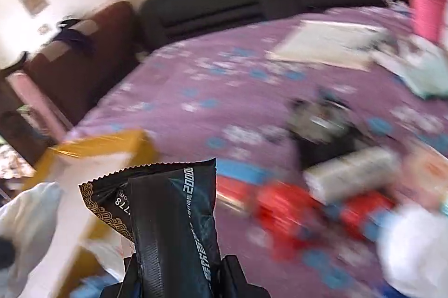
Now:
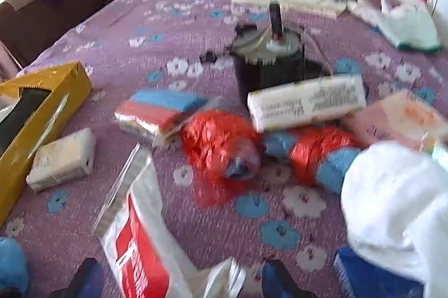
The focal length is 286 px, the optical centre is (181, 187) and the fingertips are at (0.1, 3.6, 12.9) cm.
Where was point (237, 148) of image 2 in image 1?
[304, 217]
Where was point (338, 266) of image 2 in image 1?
out of view
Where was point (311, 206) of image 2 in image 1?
[359, 254]
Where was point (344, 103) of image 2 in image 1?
[382, 173]
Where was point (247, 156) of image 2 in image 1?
[312, 222]
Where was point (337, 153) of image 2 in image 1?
[377, 213]
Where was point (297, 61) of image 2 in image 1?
[341, 135]
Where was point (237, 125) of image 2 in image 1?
[301, 197]
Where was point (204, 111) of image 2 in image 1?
[272, 184]
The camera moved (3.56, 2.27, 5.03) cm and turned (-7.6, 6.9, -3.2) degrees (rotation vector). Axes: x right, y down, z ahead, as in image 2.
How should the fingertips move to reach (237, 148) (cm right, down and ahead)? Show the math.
Same point in image 1: (304, 217)
Lens distortion: too large to triangulate
Depth by eye ~ 16.9 cm
Right of the camera = (x - centre x) * depth / focal length = (237 - 181) * 16.9 / 286 = 3.3 cm
Down from the camera = (y - centre y) * depth / focal length = (148 - 187) * 16.9 / 286 = -2.3 cm
Offset = (right, down, depth) - fingertips = (3.3, -2.3, 16.9) - (0.1, 3.6, 12.9) = (3.2, -5.9, 4.0) cm
Between the fingers? no
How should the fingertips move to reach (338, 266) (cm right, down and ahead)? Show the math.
Same point in image 1: out of view, so can't triangulate
Depth by eye ~ 12.5 cm
Right of the camera ~ 7.9 cm
Down from the camera ~ 4.0 cm
Offset = (right, down, depth) - fingertips = (7.9, 4.0, 12.5) - (0.1, 3.6, 12.9) = (7.8, 0.4, -0.4) cm
Between the fingers? no
